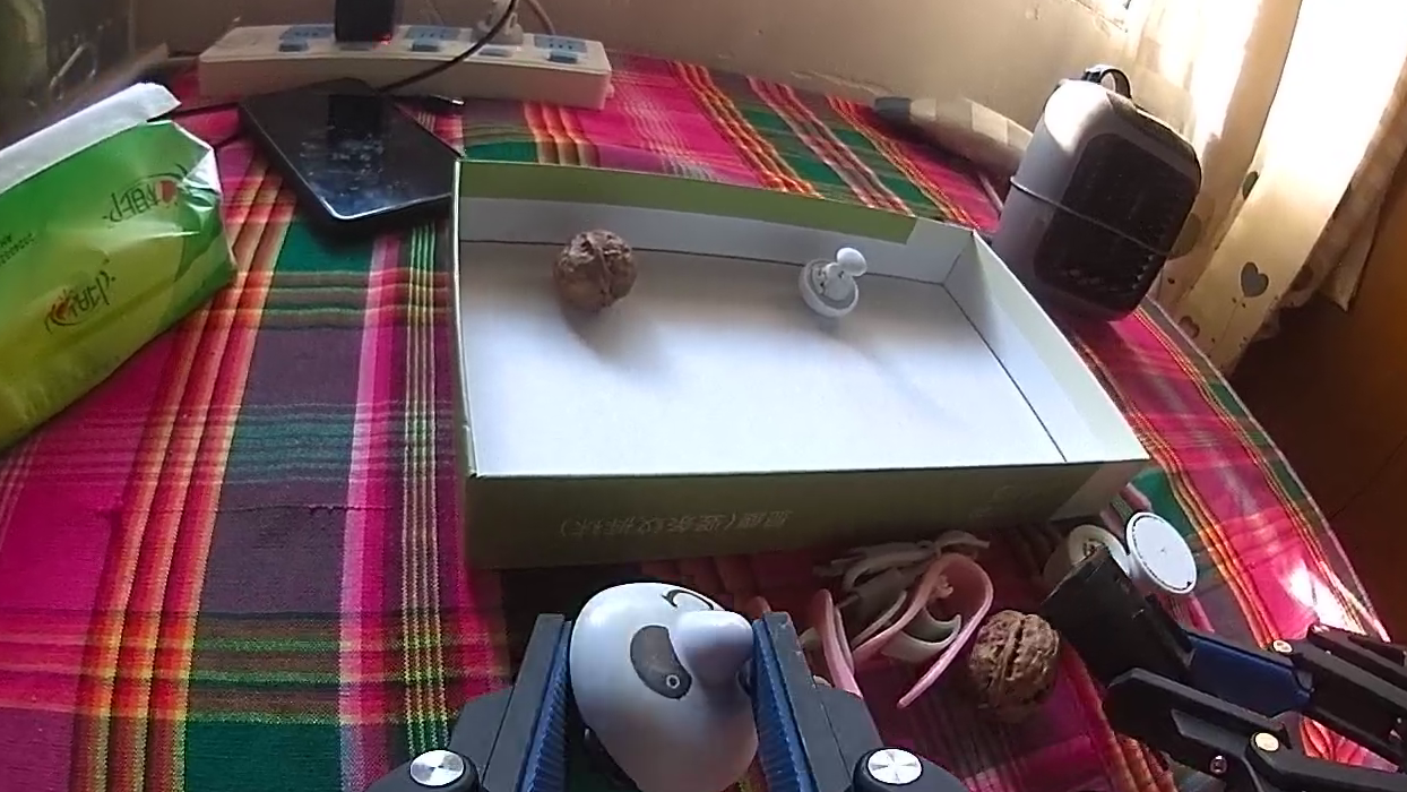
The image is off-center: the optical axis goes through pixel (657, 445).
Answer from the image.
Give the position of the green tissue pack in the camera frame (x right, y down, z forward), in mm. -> (-172, -82, 163)
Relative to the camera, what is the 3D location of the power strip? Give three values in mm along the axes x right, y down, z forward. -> (-233, -229, 303)
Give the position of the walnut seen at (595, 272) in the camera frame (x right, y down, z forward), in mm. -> (-22, -61, 224)
